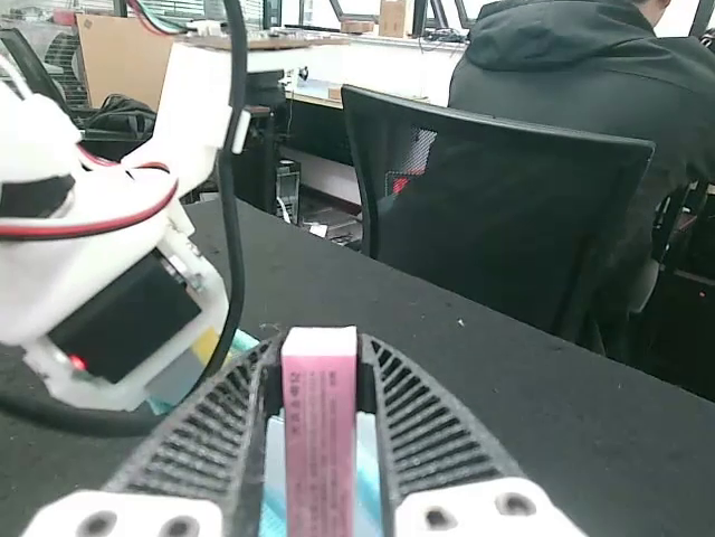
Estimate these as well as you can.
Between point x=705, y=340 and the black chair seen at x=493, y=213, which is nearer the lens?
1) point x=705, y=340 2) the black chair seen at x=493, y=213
2) the black chair seen at x=493, y=213
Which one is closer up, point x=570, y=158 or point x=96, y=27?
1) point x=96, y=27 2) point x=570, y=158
2) point x=570, y=158
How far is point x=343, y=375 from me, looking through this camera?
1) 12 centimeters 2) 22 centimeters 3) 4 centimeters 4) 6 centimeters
1) 12 centimeters
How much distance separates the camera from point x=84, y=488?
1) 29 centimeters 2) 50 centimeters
1) 29 centimeters
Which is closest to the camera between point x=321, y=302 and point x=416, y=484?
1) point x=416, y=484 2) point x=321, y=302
1) point x=416, y=484
